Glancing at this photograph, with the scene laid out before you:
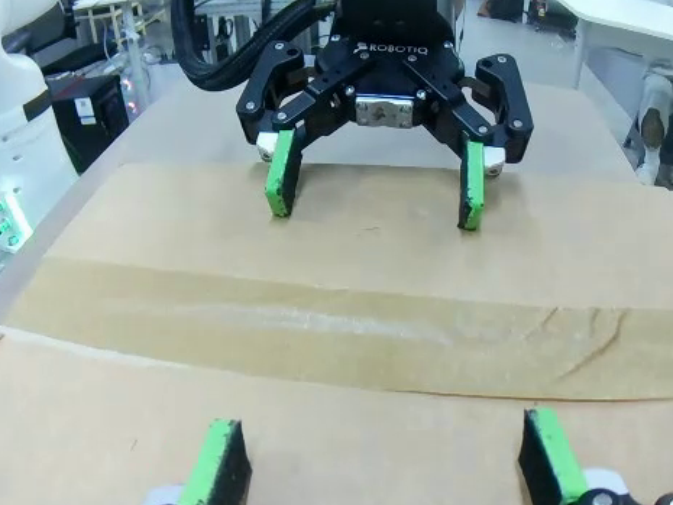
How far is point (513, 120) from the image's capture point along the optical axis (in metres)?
0.24

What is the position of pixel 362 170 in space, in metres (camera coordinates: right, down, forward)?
(0.014, -0.046, 0.291)

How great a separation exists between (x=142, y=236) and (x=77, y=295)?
44 mm

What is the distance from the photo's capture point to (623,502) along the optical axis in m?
0.09

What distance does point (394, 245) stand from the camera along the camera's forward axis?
0.24 metres

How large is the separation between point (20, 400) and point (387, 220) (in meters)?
0.18

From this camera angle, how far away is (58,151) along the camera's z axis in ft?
2.11

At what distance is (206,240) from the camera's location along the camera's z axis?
0.25m

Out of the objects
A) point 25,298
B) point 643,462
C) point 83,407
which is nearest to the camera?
point 643,462

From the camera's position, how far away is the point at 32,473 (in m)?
0.14

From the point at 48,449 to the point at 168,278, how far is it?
0.09m

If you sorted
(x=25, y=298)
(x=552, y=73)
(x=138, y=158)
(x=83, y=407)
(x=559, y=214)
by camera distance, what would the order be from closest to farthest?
(x=83, y=407) → (x=25, y=298) → (x=559, y=214) → (x=138, y=158) → (x=552, y=73)

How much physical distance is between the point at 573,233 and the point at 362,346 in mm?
133

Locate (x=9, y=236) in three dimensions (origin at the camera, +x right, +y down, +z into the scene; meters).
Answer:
(-0.457, -0.027, 0.631)

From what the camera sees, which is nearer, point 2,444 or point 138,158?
point 2,444

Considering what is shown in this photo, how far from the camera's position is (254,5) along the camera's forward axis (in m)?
1.73

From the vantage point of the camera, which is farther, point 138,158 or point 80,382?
point 138,158

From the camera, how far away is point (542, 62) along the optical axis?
3.21 m

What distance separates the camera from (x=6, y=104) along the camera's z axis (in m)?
0.54

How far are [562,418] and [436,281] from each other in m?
0.09

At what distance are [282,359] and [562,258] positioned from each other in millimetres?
138

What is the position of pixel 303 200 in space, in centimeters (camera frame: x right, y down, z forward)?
(-1.7, -2.7, 27.0)

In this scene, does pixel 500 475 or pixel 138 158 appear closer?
pixel 500 475
